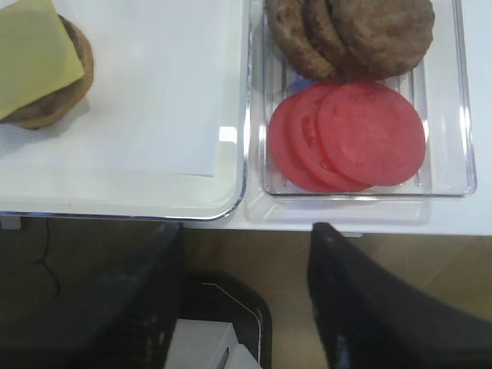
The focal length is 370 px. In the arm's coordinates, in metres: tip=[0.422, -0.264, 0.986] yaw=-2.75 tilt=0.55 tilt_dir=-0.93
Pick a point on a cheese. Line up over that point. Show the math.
Cheese: at (31, 58)
Spot straight below the gripper: (277, 239)
Error right in the image ~ -0.173 m
Error up in the image ~ 0.128 m
Image right, in the arm's axes = (cos(yaw), sin(yaw)) = (cos(-2.75), sin(-2.75)) = (-0.924, -0.382)
Image up, in the arm's axes = (-sin(yaw), cos(yaw)) = (0.382, -0.924)
Move = error right * image right + error up * image up = -0.173 * (-0.924, -0.382) + 0.128 * (0.382, -0.924) = (0.209, -0.052) m
New position = tip + move = (0.422, -0.264) + (0.209, -0.052) = (0.631, -0.316) m
Distance to move = sqrt(0.209**2 + (-0.052)**2) = 0.215 m
Lined up before moving (within 0.02 m)? 0.215 >= 0.02, so no
